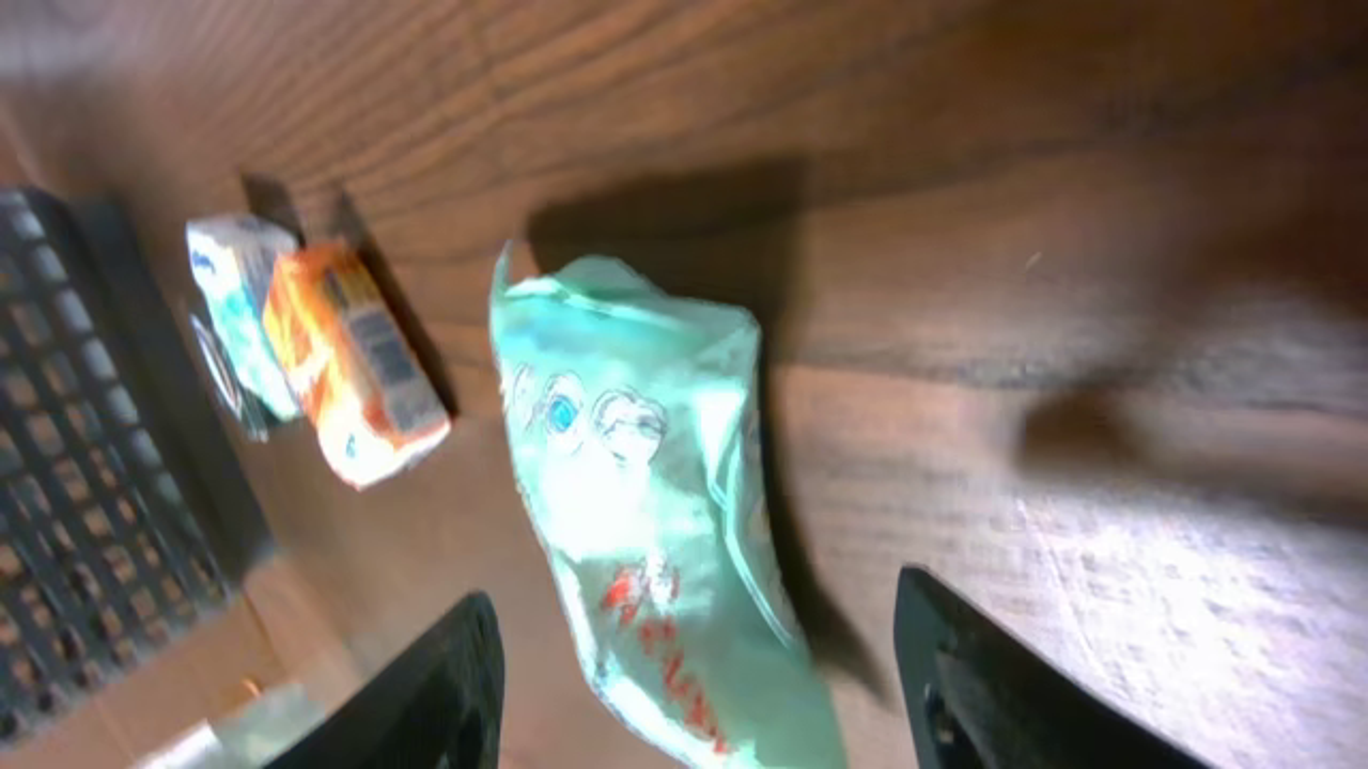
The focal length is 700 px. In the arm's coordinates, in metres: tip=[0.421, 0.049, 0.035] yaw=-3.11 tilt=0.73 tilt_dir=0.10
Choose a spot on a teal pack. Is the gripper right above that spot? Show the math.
Teal pack: pixel (625, 359)
Going straight down, the gripper lands at: (851, 486)
Offset right in the picture ≈ -0.033 m
Offset up in the picture ≈ 0.023 m
Picture right, in the arm's axes = (cos(yaw), sin(yaw)) = (cos(-3.11), sin(-3.11)) = (-1.000, -0.032)
Picture up, in the arm's axes = (-sin(yaw), cos(yaw)) = (0.032, -1.000)
Move = offset right × picture right + offset up × picture up = -0.033 × (-1.000, -0.032) + 0.023 × (0.032, -1.000) = (0.034, -0.022) m
Goal = tip + move = (0.421, 0.049) + (0.034, -0.022) = (0.455, 0.027) m
Distance to move = √(0.034² + (-0.022)²) = 0.040 m
Lined up (within 0.02 m)? 0.040 ≥ 0.02, so no
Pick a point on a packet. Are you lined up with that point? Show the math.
Packet: pixel (353, 372)
Going straight down, the gripper lands at: (851, 486)
Offset right in the picture ≈ -0.158 m
Offset up in the picture ≈ -0.022 m (as if seen from straight overhead; perspective puts the point's pixel above the landing spot)
Picture right, in the arm's axes = (cos(yaw), sin(yaw)) = (cos(-3.11), sin(-3.11)) = (-1.000, -0.032)
Picture up, in the arm's axes = (-sin(yaw), cos(yaw)) = (0.032, -1.000)
Move = offset right × picture right + offset up × picture up = -0.158 × (-1.000, -0.032) + (-0.022) × (0.032, -1.000) = (0.157, 0.027) m
Goal = tip + move = (0.421, 0.049) + (0.157, 0.027) = (0.578, 0.076) m
Distance to move = √(0.157² + 0.027²) = 0.159 m
Lined up (within 0.02 m)? 0.159 ≥ 0.02, so no
